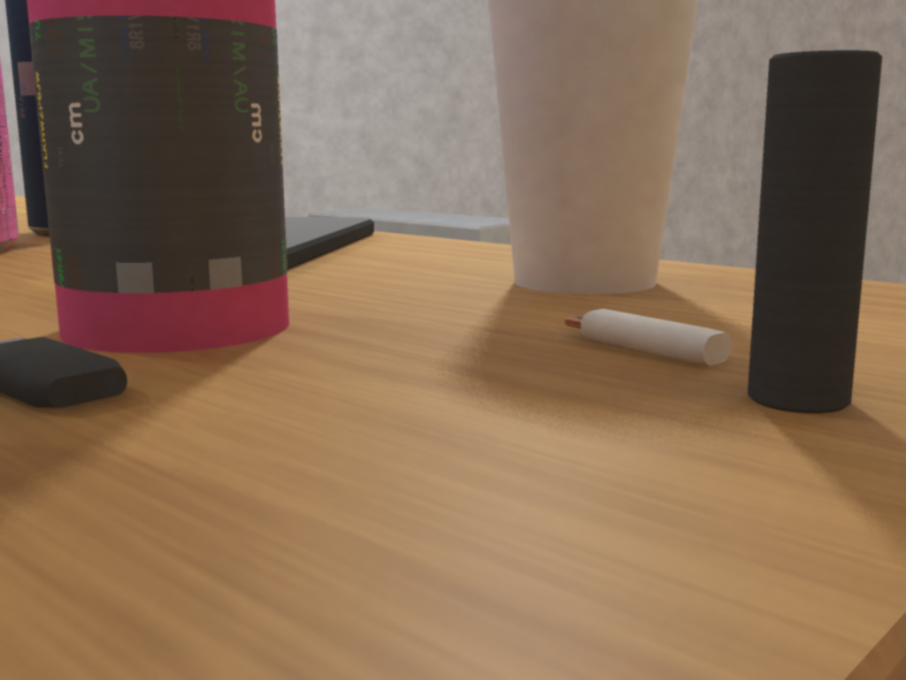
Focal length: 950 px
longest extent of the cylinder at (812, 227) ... 3 inches
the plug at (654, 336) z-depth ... 9 inches
